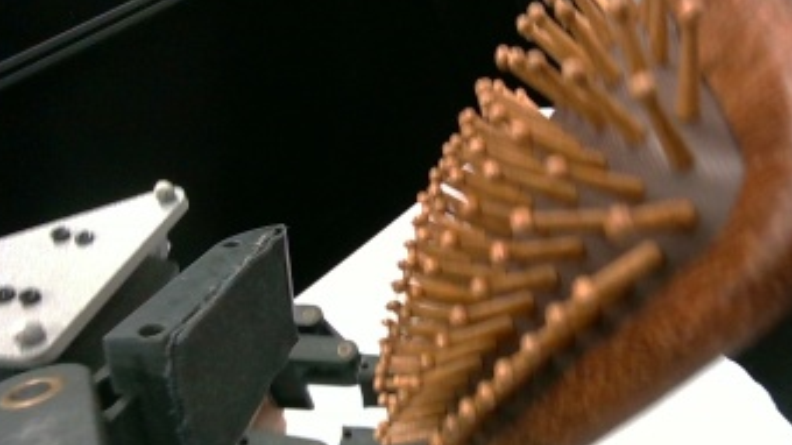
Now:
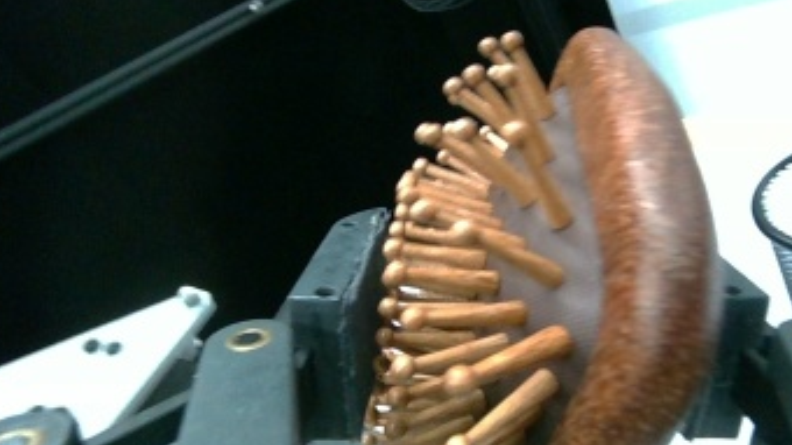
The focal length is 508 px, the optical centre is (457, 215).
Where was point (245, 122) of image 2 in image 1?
[223, 81]
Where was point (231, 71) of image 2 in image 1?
[209, 27]
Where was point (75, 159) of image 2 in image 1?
[45, 112]
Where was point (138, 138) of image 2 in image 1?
[111, 93]
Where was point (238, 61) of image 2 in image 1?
[216, 18]
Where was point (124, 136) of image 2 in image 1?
[97, 90]
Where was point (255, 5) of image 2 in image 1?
out of view
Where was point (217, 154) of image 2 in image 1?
[194, 113]
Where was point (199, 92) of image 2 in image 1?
[175, 47]
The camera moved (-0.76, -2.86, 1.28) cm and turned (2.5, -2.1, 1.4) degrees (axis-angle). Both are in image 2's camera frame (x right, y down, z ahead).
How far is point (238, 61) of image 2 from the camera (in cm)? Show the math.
Same point in image 1: (216, 18)
Lens distortion: small
With the camera's turn undone = (216, 18) rotated by (-2.5, 2.1, -1.4) degrees = (238, 52)
Parallax in y = 52 - 61 = -9 px, too small to triangulate
Depth by eye ≈ 117.3 cm
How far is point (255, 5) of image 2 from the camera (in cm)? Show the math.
Same point in image 1: out of view, so can't triangulate
Depth by eye ≈ 112.8 cm
